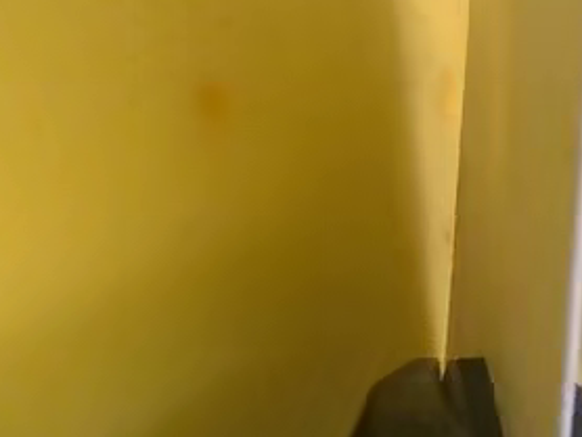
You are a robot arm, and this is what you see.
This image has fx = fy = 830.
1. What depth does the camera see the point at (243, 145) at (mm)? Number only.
92
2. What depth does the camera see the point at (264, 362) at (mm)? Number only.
90
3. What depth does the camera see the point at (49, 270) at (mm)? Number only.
75
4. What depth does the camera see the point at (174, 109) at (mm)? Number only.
85
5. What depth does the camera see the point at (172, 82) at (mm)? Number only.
85
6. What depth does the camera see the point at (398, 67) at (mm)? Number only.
116
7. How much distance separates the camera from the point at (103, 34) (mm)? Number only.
80
